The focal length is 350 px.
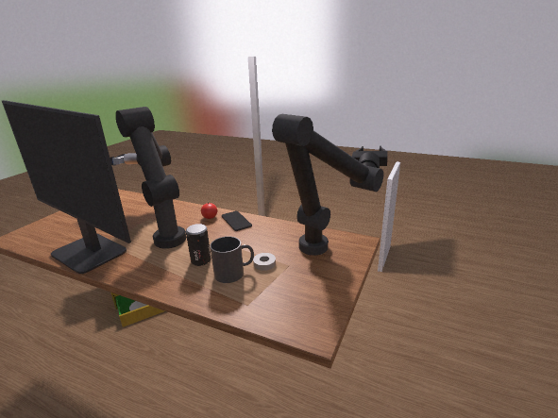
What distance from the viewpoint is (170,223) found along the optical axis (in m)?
1.212

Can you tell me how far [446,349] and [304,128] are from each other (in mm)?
1613

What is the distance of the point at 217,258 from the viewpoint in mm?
1004

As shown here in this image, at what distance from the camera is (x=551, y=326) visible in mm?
2000

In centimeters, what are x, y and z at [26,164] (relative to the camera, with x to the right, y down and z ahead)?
(-88.8, -15.6, 123.6)

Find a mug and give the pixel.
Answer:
(228, 260)

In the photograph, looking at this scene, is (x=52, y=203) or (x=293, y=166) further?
(x=52, y=203)

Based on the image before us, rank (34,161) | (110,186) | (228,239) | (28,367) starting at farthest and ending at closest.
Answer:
(28,367) > (34,161) > (228,239) > (110,186)

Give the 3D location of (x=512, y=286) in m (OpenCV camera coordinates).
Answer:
(1.568, 0.521, 2.333)

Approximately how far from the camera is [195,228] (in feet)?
3.587

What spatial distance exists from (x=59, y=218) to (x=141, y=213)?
1.111ft

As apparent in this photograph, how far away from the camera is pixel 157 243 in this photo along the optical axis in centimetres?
122.3

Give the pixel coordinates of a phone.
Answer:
(236, 221)

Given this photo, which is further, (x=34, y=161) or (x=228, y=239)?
(x=34, y=161)

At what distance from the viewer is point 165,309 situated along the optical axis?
3.201ft

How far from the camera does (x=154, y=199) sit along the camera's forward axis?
113.6 cm

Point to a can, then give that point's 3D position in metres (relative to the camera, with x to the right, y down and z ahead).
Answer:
(198,244), at (-0.250, 0.111, 1.085)

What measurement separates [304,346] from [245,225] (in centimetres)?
61.6

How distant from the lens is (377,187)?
3.639 ft

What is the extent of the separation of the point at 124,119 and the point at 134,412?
134.6cm
